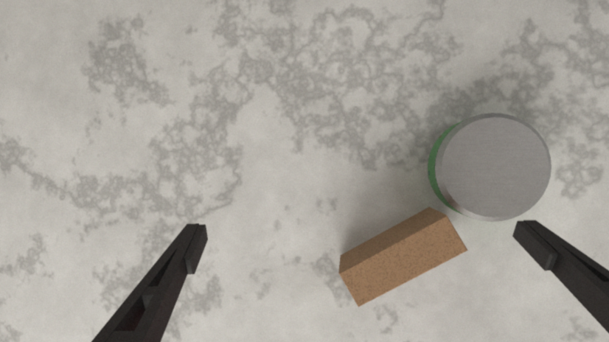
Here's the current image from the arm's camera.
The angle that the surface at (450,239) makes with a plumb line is 90°.
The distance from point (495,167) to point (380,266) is 0.12 meters.
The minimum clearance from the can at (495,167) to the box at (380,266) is 0.01 meters.
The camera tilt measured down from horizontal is 83°.
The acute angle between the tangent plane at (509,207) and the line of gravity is 90°.
